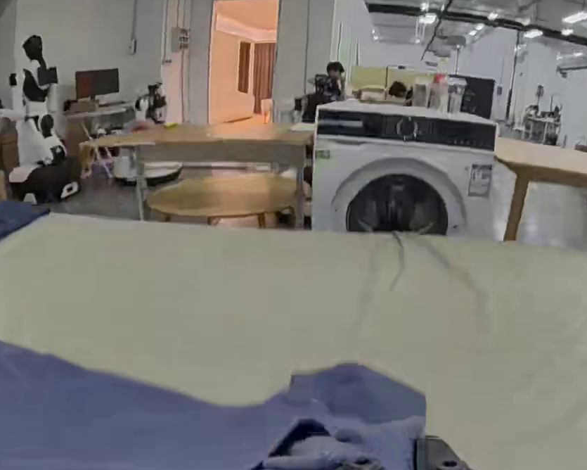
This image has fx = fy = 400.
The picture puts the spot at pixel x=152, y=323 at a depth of 59 cm.
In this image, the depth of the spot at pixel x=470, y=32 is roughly 659 cm.
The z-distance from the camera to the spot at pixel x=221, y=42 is 645 cm.
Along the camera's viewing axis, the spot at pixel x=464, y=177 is 119 cm out.
